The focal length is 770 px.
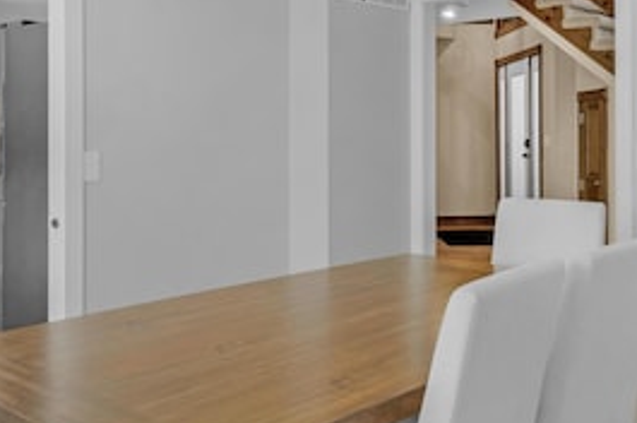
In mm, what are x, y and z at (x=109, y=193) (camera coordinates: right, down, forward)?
(-922, -92, 3533)

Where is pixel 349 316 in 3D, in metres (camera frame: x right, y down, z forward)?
(0.09, 0.27, 2.07)

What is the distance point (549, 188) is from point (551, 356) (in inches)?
255

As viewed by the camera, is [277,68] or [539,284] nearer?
[539,284]

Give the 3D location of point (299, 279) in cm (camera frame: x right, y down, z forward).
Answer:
(-6, 22, 257)

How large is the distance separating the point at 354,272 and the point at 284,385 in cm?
115

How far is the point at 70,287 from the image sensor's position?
3457 millimetres

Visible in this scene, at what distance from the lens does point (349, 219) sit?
427 cm

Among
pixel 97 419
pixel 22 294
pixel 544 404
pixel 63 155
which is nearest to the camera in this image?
pixel 97 419

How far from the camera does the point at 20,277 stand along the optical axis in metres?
4.08

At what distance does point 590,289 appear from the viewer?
1.63 m

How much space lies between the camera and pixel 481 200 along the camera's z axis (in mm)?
8543

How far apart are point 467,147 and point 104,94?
5.69 metres

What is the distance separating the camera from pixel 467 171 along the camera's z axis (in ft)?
27.8

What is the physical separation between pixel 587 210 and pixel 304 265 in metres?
1.94

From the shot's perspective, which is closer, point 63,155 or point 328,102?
point 63,155

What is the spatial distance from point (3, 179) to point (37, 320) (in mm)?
731

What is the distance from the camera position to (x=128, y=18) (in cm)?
350

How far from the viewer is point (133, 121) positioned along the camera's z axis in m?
3.58

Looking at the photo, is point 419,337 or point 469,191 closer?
point 419,337

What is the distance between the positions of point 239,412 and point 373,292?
997mm

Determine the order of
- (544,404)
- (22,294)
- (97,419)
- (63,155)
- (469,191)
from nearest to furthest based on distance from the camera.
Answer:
(97,419) → (544,404) → (63,155) → (22,294) → (469,191)

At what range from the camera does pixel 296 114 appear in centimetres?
422
